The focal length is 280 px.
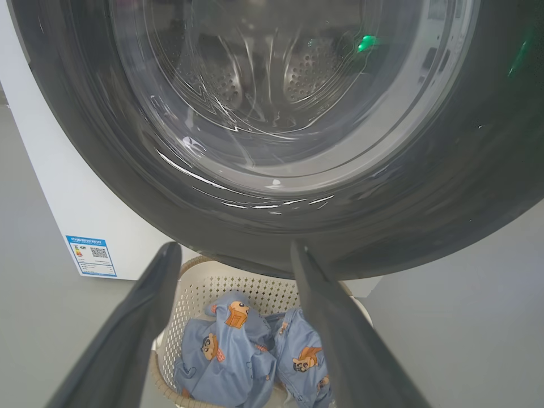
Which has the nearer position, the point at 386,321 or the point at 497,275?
the point at 386,321

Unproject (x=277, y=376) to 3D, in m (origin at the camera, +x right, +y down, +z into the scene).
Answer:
(0.007, 0.252, 0.412)

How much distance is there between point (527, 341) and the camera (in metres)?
0.604

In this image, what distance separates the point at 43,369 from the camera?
38.4cm

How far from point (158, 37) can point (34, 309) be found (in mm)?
497

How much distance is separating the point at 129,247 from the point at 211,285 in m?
0.154

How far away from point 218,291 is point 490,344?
1.802 feet

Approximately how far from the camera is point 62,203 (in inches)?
14.92

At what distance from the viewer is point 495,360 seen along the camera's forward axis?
0.559m

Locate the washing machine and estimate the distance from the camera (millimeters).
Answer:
[63,187], 363 millimeters

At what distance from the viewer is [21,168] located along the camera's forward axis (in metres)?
0.709

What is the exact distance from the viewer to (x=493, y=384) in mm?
519

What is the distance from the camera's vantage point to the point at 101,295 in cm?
49.1

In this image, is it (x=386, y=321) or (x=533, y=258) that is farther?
(x=533, y=258)

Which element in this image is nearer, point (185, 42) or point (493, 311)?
point (185, 42)

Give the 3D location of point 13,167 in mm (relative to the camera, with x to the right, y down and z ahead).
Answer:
(-736, -104, 707)

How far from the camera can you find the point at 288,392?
15.97 inches

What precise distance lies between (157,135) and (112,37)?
108 millimetres
